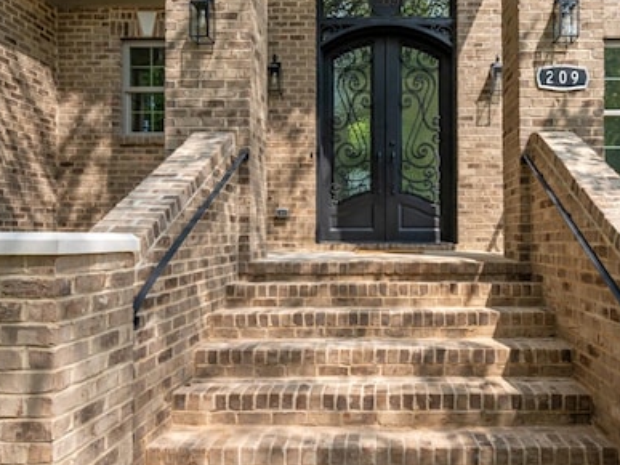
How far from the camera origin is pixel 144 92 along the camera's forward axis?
26.8 feet

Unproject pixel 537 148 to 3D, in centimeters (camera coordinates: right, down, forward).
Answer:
(155, -58, 388)

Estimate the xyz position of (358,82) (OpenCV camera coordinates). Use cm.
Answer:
(58, -176, 703)

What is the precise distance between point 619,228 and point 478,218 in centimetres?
410

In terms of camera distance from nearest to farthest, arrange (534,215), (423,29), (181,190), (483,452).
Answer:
(483,452) → (181,190) → (534,215) → (423,29)

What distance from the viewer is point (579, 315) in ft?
10.2

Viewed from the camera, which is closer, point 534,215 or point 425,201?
point 534,215

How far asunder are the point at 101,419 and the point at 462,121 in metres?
5.46

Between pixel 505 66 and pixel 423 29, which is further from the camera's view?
pixel 423 29

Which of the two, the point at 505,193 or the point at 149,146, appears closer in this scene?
the point at 505,193

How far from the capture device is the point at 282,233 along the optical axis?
693 centimetres

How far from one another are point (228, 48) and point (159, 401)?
8.14ft

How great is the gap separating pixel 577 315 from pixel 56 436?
2.58m

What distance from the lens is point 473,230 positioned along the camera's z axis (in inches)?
262

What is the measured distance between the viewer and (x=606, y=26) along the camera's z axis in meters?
6.78

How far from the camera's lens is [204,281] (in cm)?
365

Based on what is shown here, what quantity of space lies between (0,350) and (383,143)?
5375mm

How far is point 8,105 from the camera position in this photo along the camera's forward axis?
7.39 metres

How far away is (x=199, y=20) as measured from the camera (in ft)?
14.0

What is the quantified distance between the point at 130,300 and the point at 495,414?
1.82 m

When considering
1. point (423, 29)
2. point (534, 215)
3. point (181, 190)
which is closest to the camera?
point (181, 190)

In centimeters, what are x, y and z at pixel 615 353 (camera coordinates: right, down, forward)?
(143, 56, 257)

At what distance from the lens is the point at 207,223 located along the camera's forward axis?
3.75m
